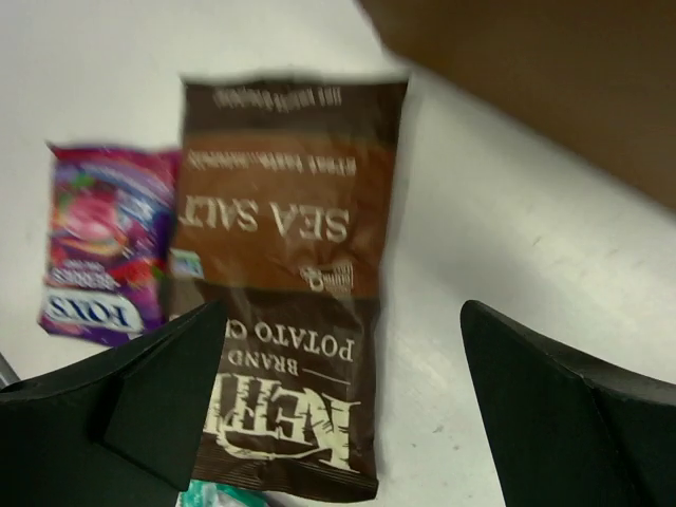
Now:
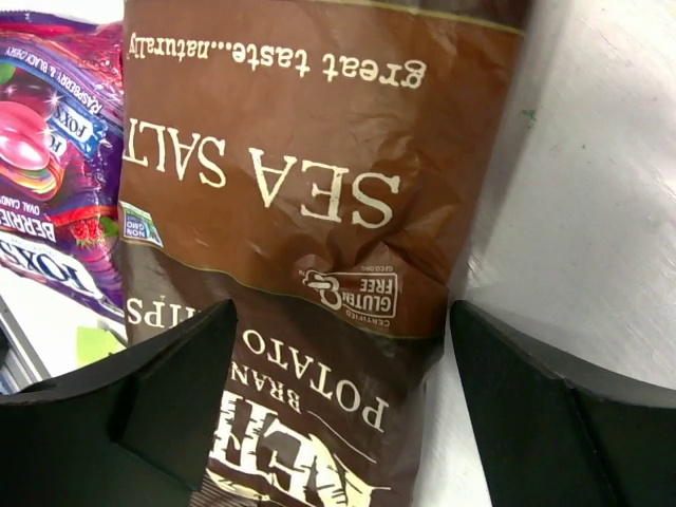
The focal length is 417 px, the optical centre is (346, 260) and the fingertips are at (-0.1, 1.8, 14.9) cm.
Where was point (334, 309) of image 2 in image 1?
[318, 291]
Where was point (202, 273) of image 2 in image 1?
[231, 288]
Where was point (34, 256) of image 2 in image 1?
[85, 305]
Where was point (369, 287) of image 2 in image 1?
[337, 272]
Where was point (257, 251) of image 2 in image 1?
[275, 262]
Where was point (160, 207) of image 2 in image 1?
[207, 248]
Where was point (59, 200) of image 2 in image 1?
[120, 257]
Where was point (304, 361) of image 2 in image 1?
[299, 334]
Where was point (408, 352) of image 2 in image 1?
[362, 305]
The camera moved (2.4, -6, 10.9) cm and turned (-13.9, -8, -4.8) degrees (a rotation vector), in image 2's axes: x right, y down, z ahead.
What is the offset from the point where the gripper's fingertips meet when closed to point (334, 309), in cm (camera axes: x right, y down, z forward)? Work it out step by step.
In image 1: (318, 291)
Lens distortion: small
Corrected for the turn = (318, 291) rotated by (13.9, 8, 4.8) degrees = (378, 189)
Parallax in y = 189 - 309 = -120 px
Pixels from centre = 189 - 260 = -71 px
Depth = (focal length * move down - pixels from centre * move ahead) / parallax = (417 * (-6) - (-71) * 10.9) / (-120) = (-2502 - (-773.9)) / (-120) = -1728.1 / (-120) = 14.4 cm
Right of the camera = (x - centre x) * depth / focal length = (334 - 346) * 14.4 / 417 = -0.4 cm
Down from the camera = (y - centre y) * depth / focal length = (309 - 260) * 14.4 / 417 = 1.7 cm
From the fingertips = (right, down, depth) - fingertips = (-0.4, 1.7, 14.4) - (-0.1, 1.8, 14.9) = (-0.3, -0.1, -0.5) cm
Between the fingers? yes
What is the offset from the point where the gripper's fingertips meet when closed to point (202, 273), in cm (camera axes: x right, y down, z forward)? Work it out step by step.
In image 1: (231, 288)
Lens distortion: small
Corrected for the turn = (231, 288) rotated by (13.9, 8, 4.8) degrees = (293, 179)
Parallax in y = 179 - 273 = -94 px
Pixels from centre = 179 - 260 = -81 px
Depth = (focal length * move down - pixels from centre * move ahead) / parallax = (417 * (-6) - (-81) * 10.9) / (-94) = (-2502 - (-882.9)) / (-94) = -1619.1 / (-94) = 17.2 cm
Right of the camera = (x - centre x) * depth / focal length = (202 - 346) * 17.2 / 417 = -5.9 cm
Down from the camera = (y - centre y) * depth / focal length = (273 - 260) * 17.2 / 417 = 0.5 cm
From the fingertips = (right, down, depth) - fingertips = (-5.9, 0.5, 17.2) - (-0.1, 1.8, 14.9) = (-5.8, -1.3, 2.3) cm
Between the fingers? no
